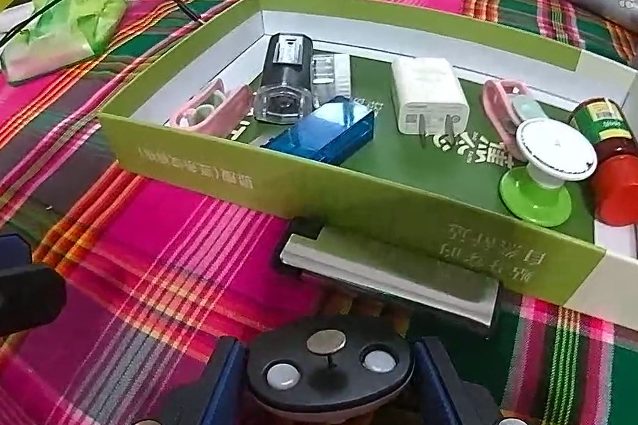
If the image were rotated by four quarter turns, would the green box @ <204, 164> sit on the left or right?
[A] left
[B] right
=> [A] left
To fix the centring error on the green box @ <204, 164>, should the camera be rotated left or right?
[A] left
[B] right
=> [A] left
